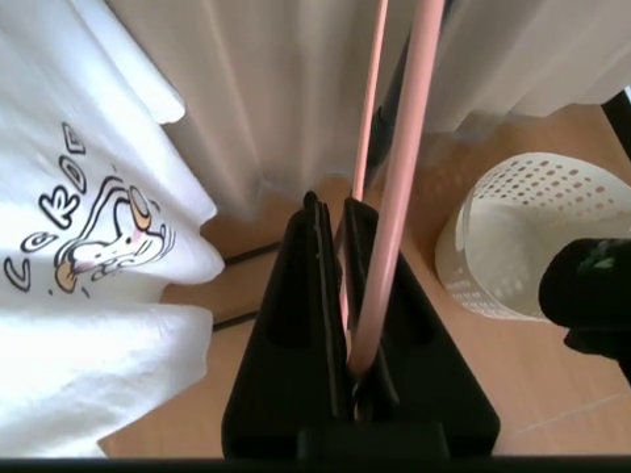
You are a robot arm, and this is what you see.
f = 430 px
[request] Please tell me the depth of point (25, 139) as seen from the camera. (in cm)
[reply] 31.0 cm.
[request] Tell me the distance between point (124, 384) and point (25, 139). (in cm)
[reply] 28.6 cm.
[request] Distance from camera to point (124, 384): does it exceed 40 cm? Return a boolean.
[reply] True
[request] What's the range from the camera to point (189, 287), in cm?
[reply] 117.5 cm.
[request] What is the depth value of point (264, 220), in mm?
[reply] 1235 mm.
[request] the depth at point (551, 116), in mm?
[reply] 1340 mm.
